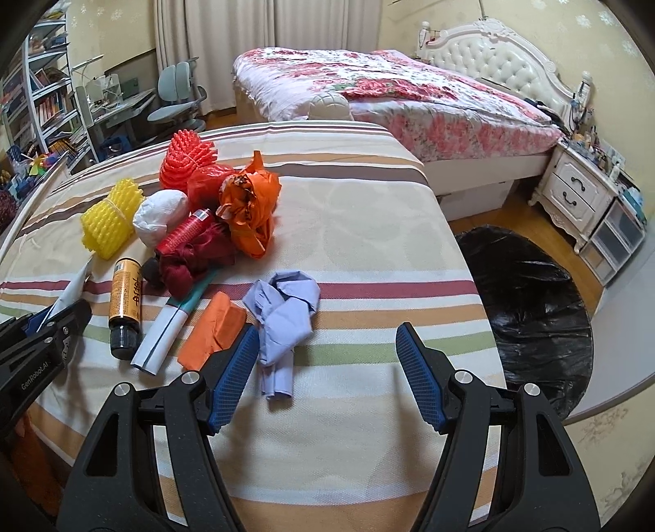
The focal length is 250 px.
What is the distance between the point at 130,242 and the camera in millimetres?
176

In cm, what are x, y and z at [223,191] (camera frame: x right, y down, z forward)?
(-6.6, -4.6, 14.3)

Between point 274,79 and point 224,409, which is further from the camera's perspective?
point 274,79

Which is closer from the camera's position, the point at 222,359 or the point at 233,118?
the point at 222,359

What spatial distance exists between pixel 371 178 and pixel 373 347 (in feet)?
0.556

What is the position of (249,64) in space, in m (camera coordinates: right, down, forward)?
(-0.464, -1.169, 1.080)

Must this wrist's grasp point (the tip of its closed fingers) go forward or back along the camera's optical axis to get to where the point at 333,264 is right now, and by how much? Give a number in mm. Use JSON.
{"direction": "forward", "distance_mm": 37}

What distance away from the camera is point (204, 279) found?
147 mm

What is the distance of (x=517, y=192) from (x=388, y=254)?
1871mm

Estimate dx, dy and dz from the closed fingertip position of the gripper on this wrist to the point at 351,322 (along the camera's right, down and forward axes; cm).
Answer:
(1.2, -0.4, 1.1)

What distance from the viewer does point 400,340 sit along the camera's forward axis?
0.364 ft

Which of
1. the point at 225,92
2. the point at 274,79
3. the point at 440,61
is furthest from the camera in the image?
the point at 225,92

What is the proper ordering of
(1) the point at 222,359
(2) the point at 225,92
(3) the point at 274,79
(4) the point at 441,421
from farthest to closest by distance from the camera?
(2) the point at 225,92, (3) the point at 274,79, (1) the point at 222,359, (4) the point at 441,421

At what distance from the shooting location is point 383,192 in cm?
22.1

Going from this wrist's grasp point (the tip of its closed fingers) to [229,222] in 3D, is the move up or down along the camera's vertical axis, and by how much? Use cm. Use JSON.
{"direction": "up", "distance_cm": 6.3}

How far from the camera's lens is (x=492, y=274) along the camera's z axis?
33.3 cm

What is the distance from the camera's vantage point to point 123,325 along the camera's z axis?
111mm

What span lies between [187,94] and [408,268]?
248.0 cm

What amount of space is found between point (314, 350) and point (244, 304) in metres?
0.048

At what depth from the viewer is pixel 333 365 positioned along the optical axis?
0.123m

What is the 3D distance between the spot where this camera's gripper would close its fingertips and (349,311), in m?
0.021

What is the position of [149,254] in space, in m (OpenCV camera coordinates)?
(-0.144, -0.008, 0.166)

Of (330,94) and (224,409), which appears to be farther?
(330,94)

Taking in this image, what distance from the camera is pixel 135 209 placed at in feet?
0.561

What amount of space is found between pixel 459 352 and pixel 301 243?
0.126 meters

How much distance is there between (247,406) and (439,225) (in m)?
0.192

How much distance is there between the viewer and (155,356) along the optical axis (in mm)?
107
